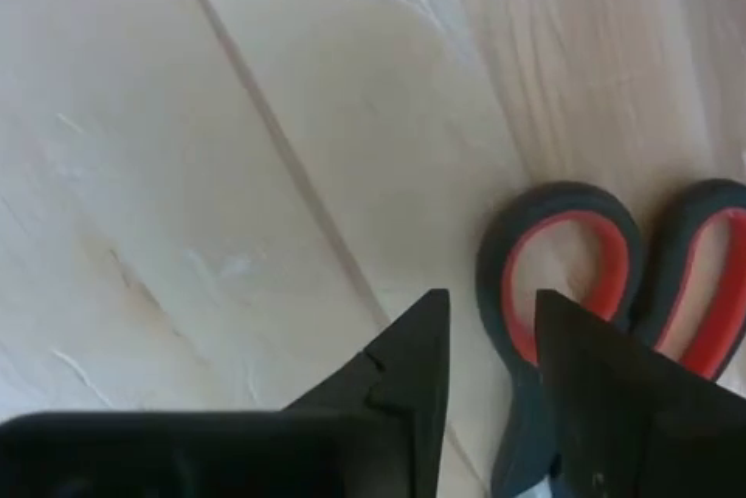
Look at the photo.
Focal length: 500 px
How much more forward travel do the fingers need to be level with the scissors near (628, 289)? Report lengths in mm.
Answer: 12 mm
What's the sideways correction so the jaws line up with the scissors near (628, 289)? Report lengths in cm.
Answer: right: 3.3 cm
